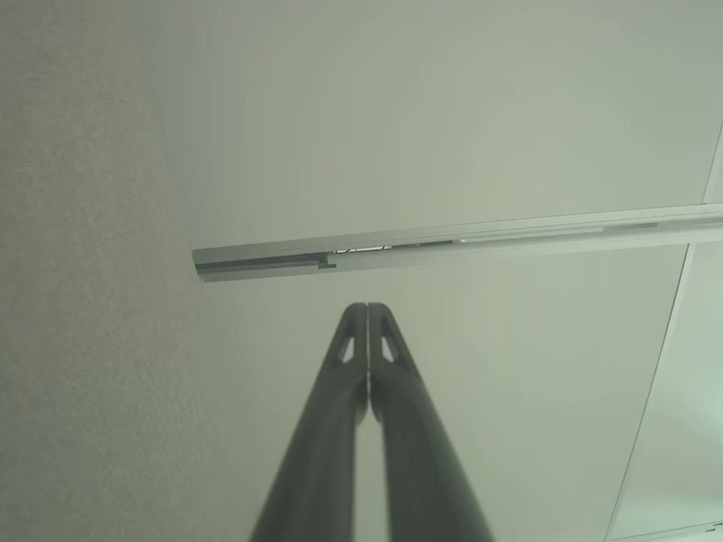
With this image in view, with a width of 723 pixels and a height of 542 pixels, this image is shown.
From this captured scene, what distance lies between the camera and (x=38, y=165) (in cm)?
18.7

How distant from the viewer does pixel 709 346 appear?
2.408ft

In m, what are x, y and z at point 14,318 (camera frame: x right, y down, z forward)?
(-0.157, 0.021, 0.167)

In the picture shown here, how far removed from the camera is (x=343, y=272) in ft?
2.216

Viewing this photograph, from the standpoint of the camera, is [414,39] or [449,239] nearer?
[414,39]

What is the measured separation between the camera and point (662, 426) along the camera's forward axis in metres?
0.819

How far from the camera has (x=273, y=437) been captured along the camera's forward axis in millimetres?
835

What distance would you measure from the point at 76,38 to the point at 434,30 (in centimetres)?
44.9

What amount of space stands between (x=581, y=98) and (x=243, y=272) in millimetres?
616

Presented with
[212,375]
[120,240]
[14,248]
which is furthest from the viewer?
[212,375]

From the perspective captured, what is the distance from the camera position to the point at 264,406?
0.801m

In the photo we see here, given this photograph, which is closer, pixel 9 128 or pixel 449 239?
pixel 9 128

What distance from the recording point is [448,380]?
0.769 m

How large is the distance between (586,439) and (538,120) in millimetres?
719

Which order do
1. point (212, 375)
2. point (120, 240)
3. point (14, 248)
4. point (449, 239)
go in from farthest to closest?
1. point (449, 239)
2. point (212, 375)
3. point (120, 240)
4. point (14, 248)

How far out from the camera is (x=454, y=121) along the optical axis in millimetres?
561

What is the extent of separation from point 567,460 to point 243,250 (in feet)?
2.834

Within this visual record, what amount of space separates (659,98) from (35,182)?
2.430 feet

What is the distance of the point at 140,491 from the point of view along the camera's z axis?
245 mm

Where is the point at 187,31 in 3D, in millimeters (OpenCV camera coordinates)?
(-251, -347, 526)

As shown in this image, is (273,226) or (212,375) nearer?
(212,375)

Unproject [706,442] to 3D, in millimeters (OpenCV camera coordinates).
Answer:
(818, 409, 841)

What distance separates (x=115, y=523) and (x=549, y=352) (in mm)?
736
